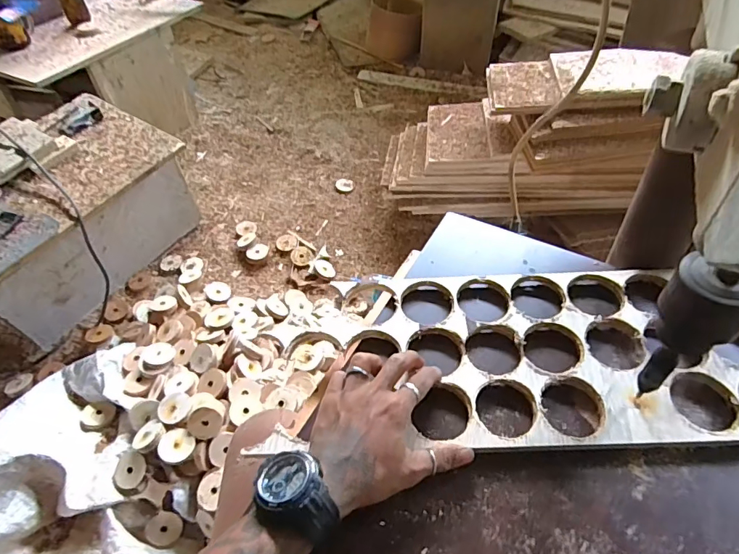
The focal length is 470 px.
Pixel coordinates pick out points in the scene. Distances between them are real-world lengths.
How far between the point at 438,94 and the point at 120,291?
47.12 inches

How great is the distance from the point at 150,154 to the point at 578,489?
0.973 metres

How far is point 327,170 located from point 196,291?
1.804ft

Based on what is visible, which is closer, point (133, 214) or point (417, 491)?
point (417, 491)

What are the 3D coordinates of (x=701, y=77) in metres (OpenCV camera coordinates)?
(0.171, -0.102, 0.243)

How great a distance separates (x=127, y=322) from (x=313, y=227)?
1.622ft

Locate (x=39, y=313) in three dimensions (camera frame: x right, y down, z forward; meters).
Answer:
(-0.684, 0.076, 0.980)

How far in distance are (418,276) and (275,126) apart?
118.2 cm

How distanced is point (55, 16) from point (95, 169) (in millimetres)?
838

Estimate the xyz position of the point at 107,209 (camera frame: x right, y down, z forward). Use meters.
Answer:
(-0.544, -0.139, 0.980)

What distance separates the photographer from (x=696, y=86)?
0.244m

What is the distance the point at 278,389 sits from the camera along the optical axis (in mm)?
793

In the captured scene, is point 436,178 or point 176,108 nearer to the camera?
point 436,178

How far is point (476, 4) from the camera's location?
153.2 centimetres

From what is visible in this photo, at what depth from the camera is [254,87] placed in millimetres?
1750

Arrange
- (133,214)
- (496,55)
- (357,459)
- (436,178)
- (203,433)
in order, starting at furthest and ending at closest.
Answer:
(496,55) → (436,178) → (133,214) → (203,433) → (357,459)

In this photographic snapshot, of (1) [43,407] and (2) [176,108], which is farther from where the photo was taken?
(2) [176,108]

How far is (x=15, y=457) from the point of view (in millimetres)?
714

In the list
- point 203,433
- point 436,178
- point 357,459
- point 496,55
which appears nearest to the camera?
point 357,459

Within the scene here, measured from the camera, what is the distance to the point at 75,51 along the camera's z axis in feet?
4.013

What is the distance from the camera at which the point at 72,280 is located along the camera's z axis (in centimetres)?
101.2

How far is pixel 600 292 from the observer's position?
519 mm

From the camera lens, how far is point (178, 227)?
120.1 centimetres
